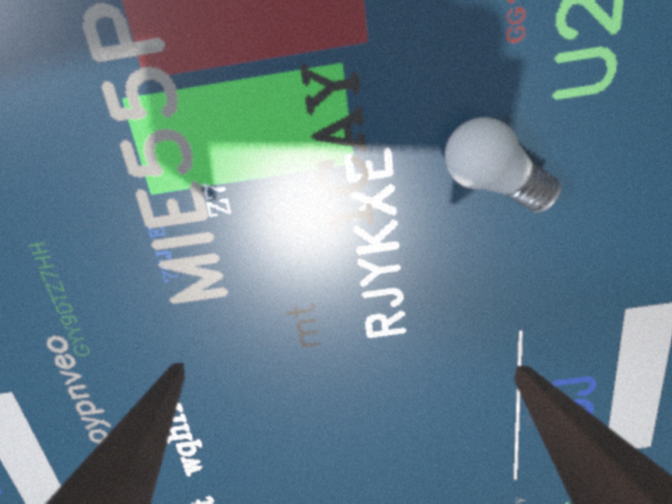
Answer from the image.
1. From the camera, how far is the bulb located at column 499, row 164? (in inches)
The estimated depth of the bulb located at column 499, row 164 from the camera is 6 inches.
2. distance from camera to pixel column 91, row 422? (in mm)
In camera coordinates, pixel column 91, row 422 has a depth of 214 millimetres.
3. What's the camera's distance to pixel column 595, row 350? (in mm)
Along the camera's viewing axis, pixel column 595, row 350 is 214 millimetres out.
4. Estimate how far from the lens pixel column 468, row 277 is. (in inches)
Pixel column 468, row 277 lies at roughly 8 inches from the camera.
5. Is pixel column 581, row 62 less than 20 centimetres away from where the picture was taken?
Yes
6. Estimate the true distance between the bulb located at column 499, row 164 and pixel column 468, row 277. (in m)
The actual distance between the bulb located at column 499, row 164 and pixel column 468, row 277 is close to 0.06 metres.
